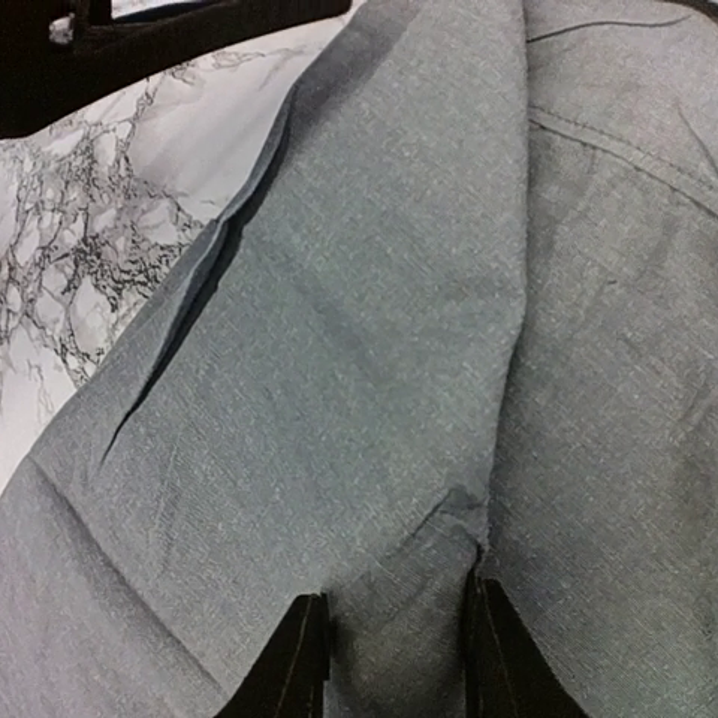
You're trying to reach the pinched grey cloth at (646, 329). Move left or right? Right.
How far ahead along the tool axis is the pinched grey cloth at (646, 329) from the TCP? Roughly 4.1 centimeters.
